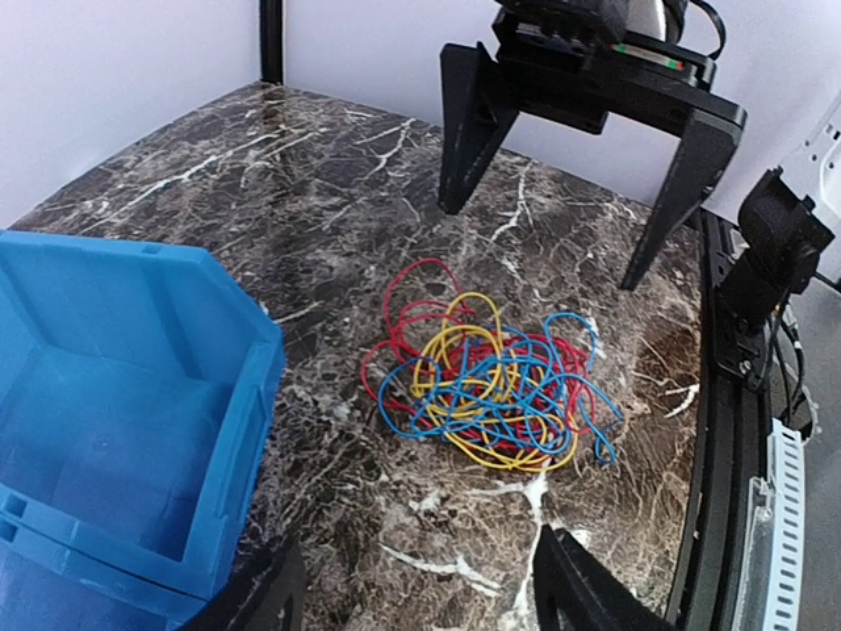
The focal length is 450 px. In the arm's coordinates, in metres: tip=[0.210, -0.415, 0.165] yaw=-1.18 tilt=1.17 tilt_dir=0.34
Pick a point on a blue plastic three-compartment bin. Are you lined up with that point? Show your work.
Blue plastic three-compartment bin: at (141, 368)
Where the gripper would land if it went straight down: (384, 614)
Error right in the picture ≈ -0.177 m
Error up in the picture ≈ 0.139 m
Picture right, in the arm's axes = (cos(yaw), sin(yaw)) = (cos(-1.18), sin(-1.18)) = (0.381, -0.925)
Picture up, in the arm's axes = (-sin(yaw), cos(yaw)) = (0.925, 0.381)
Move = error right × picture right + error up × picture up = -0.177 × (0.381, -0.925) + 0.139 × (0.925, 0.381) = (0.061, 0.217) m
Target = tip + move = (0.210, -0.415) + (0.061, 0.217) = (0.271, -0.198) m
Length of the move = √(0.061² + 0.217²) = 0.225 m
Lined up (within 0.02 m)? 0.225 ≥ 0.02, so no
